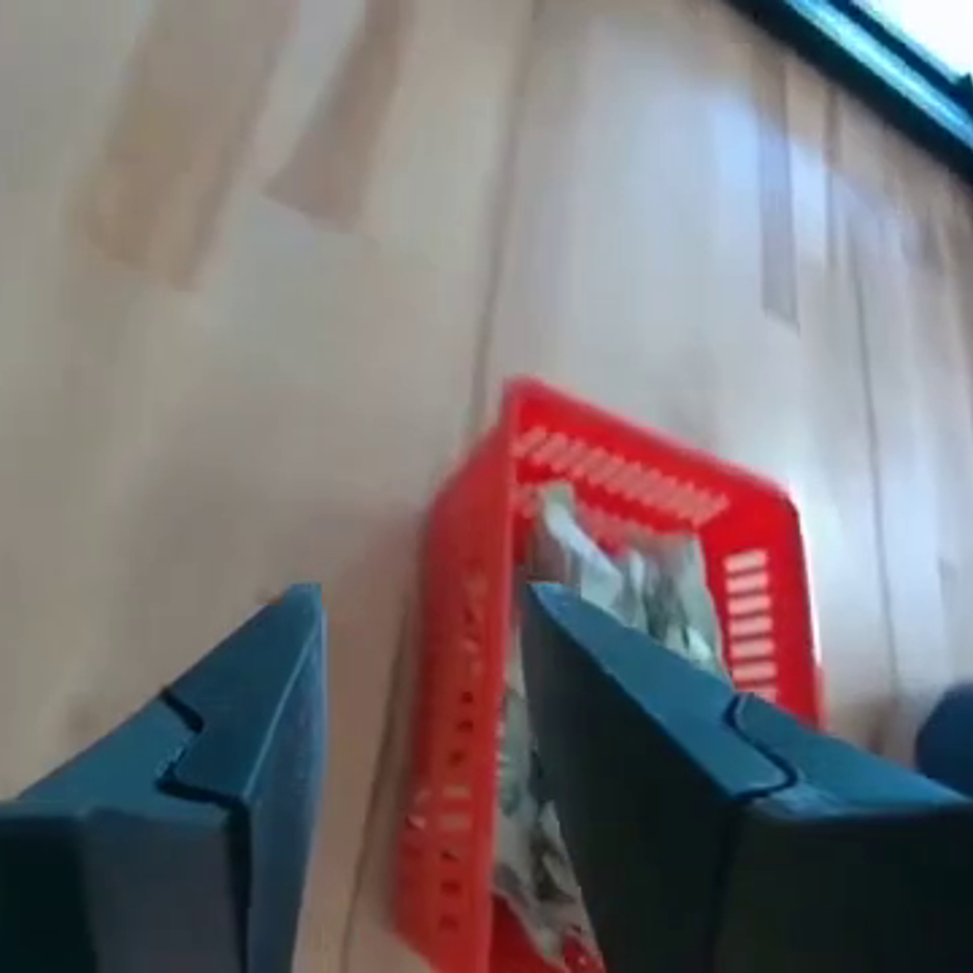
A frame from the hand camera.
The bin at (463, 717) sits 0.209 m from the camera.
In the gripper's frame, the bin at (463, 717) sits relative to its pointing line, up or down, at 0.070 m down.
The side offset from the fingertips to the bin at (463, 717) works out to 0.014 m right.
